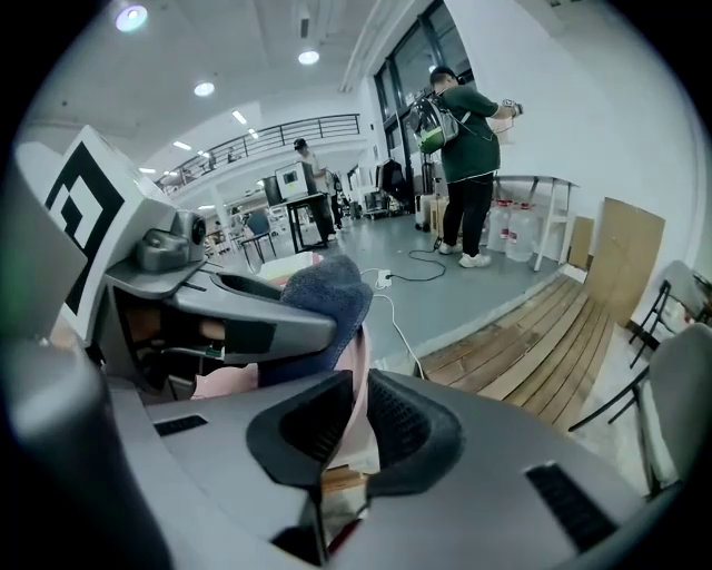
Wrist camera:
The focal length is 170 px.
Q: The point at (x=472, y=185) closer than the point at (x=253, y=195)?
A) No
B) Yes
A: B)
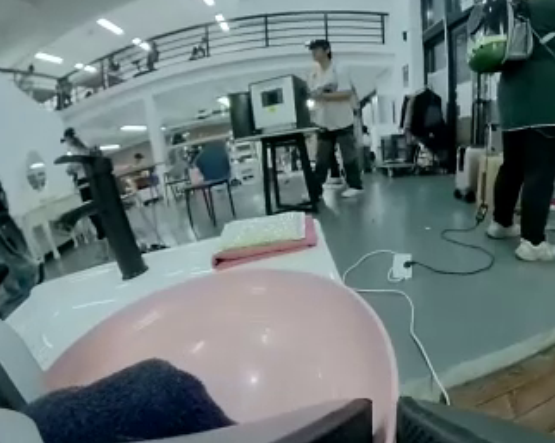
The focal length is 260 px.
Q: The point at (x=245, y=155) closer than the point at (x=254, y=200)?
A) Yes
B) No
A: B)
